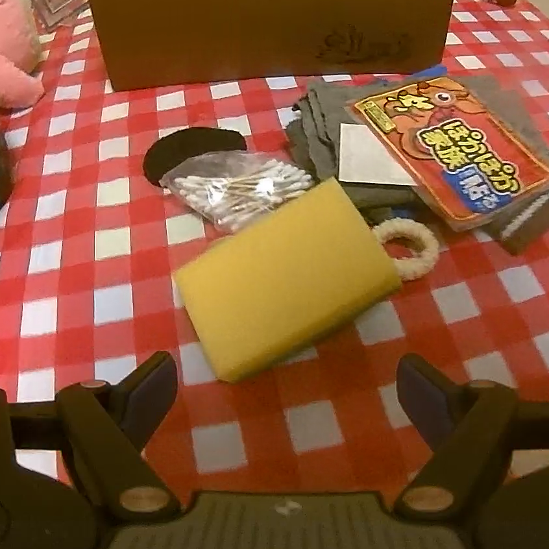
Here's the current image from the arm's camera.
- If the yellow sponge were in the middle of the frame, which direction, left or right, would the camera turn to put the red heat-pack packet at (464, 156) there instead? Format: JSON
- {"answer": "right"}
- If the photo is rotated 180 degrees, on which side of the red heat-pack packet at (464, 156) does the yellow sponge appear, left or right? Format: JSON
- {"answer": "right"}
